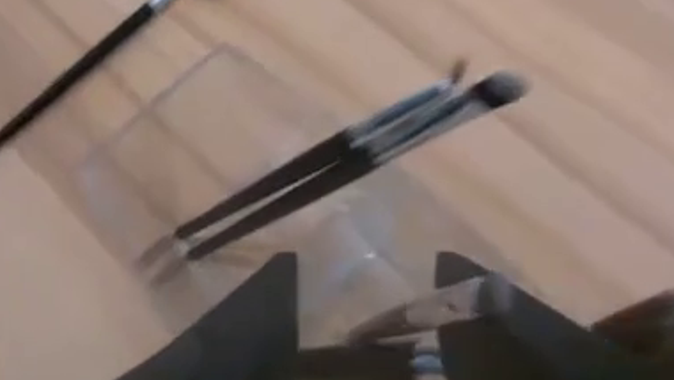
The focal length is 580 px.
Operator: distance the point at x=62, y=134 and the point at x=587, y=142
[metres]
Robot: about 0.216 m
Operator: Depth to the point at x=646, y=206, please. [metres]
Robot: about 0.221 m
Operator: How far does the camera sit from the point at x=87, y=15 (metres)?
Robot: about 0.257 m
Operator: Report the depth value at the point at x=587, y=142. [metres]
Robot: about 0.229 m
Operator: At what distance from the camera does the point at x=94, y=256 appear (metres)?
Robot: about 0.223 m
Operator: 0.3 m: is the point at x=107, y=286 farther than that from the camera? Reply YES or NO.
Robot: NO
